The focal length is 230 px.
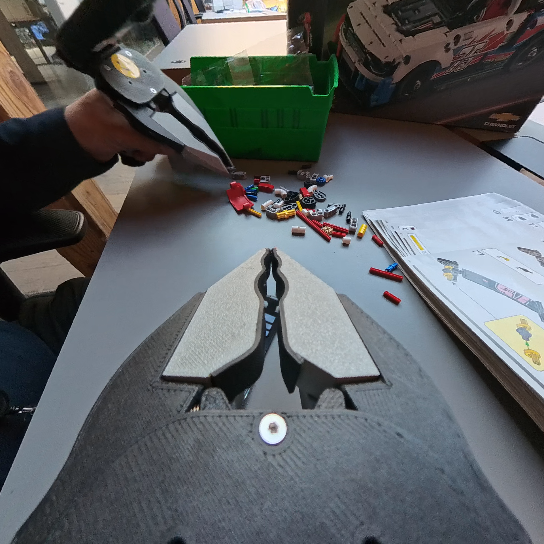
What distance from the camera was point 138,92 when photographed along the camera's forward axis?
241 mm

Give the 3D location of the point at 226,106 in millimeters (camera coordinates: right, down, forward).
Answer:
(-66, -237, 328)

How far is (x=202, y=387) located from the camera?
0.205ft

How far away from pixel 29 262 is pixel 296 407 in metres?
1.700

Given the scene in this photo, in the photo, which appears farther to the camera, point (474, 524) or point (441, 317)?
point (441, 317)

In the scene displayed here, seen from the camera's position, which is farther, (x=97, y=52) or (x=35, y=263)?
(x=35, y=263)

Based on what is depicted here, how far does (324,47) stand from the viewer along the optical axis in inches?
17.48

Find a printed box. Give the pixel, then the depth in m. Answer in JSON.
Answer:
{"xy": [441, 59], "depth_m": 0.395}

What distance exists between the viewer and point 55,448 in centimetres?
14.9

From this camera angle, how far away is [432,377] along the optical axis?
0.169 m

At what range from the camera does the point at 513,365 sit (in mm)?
144

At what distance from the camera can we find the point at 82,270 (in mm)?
930

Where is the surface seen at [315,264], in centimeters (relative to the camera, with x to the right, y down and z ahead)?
(4.6, -0.8, 24.2)

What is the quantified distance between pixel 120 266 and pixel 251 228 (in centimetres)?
15.0

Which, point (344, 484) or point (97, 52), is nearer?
point (344, 484)

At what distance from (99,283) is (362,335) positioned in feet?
0.858

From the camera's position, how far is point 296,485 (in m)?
0.042

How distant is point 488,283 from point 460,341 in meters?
0.059

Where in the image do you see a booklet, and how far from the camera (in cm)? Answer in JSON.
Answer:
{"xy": [471, 250], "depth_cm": 23.7}
